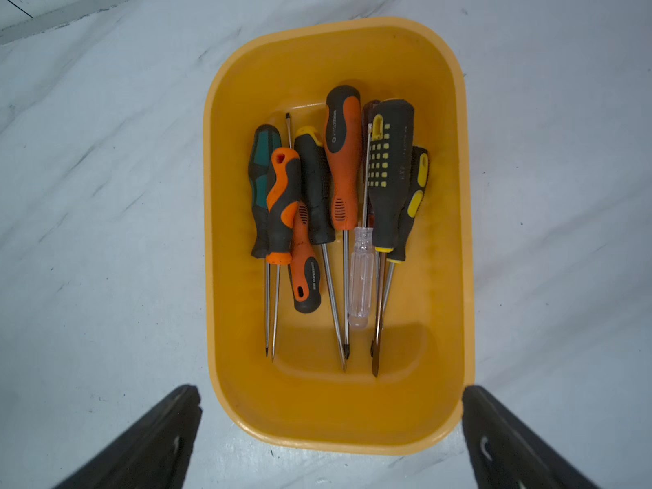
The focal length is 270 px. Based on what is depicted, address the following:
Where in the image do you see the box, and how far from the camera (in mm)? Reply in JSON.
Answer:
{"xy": [335, 427], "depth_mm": 179}

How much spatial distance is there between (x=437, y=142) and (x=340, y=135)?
6.9cm

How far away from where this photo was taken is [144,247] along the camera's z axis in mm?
265

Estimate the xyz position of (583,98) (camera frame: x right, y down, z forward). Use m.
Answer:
(0.196, -0.103, 0.204)

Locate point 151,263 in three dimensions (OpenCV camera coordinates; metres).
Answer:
(-0.166, 0.017, 0.263)

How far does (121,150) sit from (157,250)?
0.325 feet

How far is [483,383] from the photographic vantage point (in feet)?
0.69

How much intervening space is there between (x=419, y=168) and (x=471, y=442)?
15.8cm

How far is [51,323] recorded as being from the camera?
0.921 ft

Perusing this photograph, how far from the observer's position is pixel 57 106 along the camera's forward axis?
28.5 cm

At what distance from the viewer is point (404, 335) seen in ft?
0.72

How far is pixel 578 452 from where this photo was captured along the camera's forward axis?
19.9 centimetres

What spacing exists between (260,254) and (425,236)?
0.13m

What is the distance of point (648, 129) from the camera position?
19.7cm

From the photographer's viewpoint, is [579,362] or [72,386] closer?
[579,362]

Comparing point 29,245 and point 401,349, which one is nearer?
point 401,349

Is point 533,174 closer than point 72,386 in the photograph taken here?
Yes

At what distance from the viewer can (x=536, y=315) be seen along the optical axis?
20.6 centimetres
